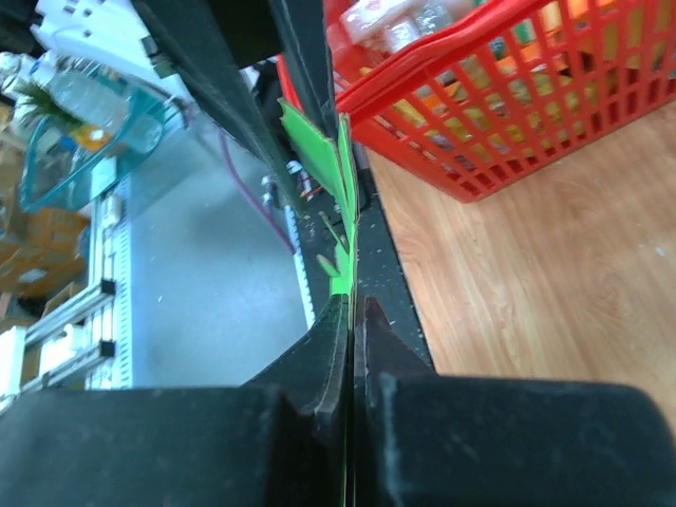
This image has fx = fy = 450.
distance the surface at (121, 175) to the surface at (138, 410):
96.2 centimeters
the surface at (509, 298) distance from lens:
40.7 centimeters
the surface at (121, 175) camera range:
89.1 centimeters
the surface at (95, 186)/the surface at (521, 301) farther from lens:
The surface at (95, 186)
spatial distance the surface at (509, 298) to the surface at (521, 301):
1.1 centimeters
